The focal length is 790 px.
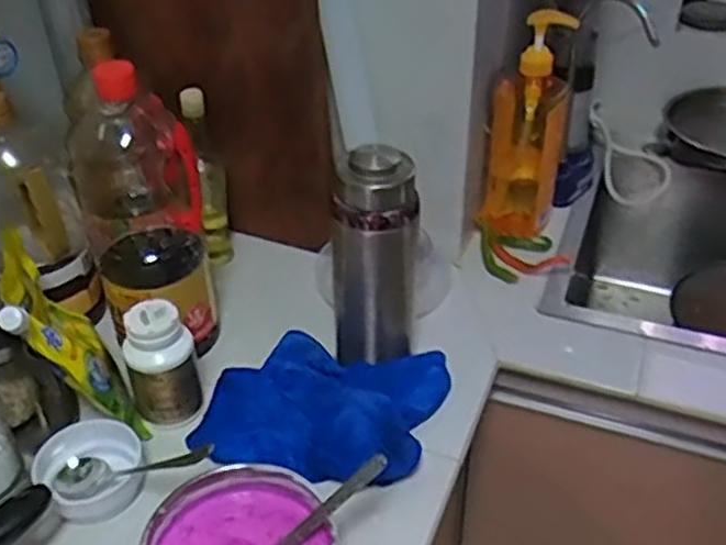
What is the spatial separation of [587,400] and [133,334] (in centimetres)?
46.0

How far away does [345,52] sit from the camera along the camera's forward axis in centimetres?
82.1

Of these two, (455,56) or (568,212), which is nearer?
(455,56)

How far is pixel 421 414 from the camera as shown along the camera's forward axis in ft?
2.38

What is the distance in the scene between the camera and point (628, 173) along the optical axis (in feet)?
3.69

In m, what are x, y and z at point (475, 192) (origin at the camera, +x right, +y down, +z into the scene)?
(0.132, -0.094, 0.938)

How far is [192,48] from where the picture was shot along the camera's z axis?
0.81 metres

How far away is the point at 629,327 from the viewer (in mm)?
862

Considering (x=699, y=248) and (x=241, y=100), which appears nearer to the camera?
(x=241, y=100)

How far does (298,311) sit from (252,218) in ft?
0.46

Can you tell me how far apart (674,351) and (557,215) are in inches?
9.64

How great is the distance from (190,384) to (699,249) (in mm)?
774

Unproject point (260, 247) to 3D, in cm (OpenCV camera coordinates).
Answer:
(-12.7, -3.1, 98.4)

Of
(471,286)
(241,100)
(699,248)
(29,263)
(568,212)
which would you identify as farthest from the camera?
(699,248)

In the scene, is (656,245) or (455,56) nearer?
(455,56)

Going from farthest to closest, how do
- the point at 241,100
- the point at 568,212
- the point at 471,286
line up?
the point at 568,212
the point at 471,286
the point at 241,100

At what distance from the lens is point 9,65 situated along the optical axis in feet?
2.52

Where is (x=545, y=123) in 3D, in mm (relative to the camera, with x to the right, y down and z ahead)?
(214, -175, 937)

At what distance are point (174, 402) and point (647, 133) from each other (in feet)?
2.68

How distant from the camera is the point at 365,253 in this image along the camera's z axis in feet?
2.32

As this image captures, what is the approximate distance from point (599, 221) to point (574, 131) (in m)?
0.18

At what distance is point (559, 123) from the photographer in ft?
3.15

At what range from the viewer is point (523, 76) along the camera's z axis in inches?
35.12
